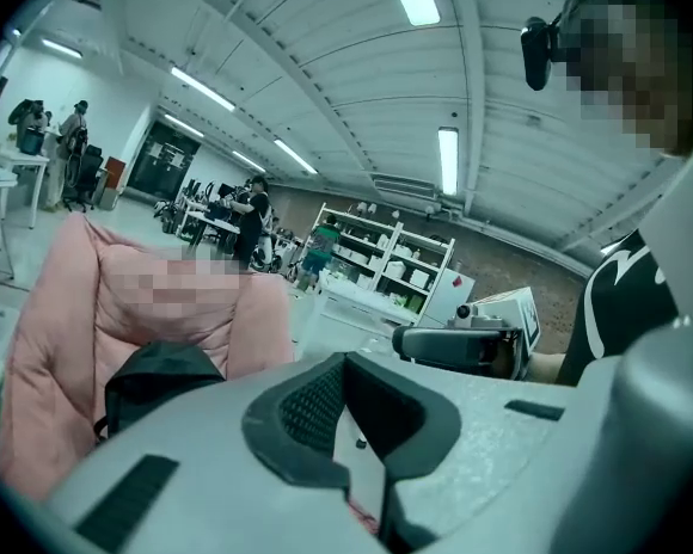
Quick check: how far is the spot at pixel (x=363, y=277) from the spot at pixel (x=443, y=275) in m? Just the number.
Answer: 1.48
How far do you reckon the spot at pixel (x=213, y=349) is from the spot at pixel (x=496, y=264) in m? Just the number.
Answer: 4.10
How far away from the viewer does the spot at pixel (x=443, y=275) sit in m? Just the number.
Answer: 2.87
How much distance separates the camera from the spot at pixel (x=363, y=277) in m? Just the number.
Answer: 3.54
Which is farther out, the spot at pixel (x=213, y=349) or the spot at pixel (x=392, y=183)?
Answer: spot at pixel (x=392, y=183)
